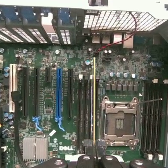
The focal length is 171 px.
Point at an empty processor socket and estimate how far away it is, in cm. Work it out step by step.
Position in the image: (120, 122)
Edges: (118, 145), (120, 101)
Size in the image = sqrt((120 - 118)^2 + (145 - 101)^2) = 44 px
Physical size ≈ 8.5 cm
Depth = focal length * physical size / size in the image = 171 * 8.5 / 44 = 33.0 cm
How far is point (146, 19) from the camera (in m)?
0.229
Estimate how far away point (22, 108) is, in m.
0.308
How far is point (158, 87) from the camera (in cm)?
32.5
